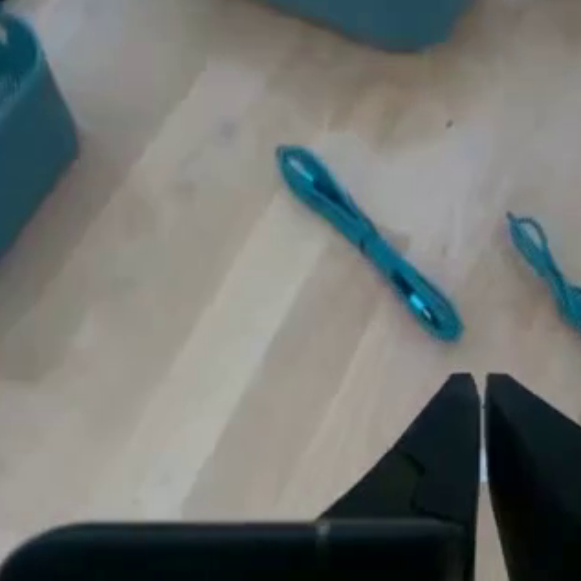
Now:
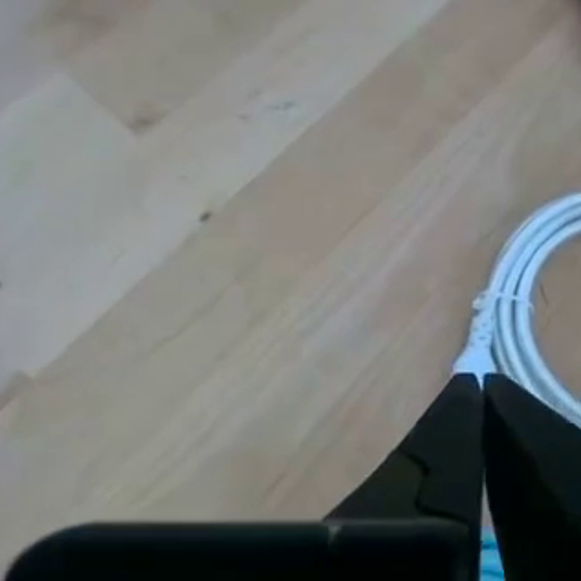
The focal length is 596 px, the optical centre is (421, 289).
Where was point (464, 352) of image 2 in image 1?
out of view
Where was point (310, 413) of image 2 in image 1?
out of view
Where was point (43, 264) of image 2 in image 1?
out of view
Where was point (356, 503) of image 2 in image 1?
on the gripper
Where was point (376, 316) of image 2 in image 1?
out of view
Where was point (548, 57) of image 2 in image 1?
[374, 346]
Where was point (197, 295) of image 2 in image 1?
out of view
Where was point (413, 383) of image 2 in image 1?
out of view
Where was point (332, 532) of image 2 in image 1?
on the gripper
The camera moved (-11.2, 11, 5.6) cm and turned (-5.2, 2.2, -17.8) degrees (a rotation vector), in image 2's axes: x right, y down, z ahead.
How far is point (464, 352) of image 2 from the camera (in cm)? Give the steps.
Match in image 1: out of view, so can't triangulate
Estimated depth ≈ 25.5 cm
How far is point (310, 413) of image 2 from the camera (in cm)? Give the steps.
Match in image 1: out of view, so can't triangulate
Estimated depth ≈ 24.5 cm
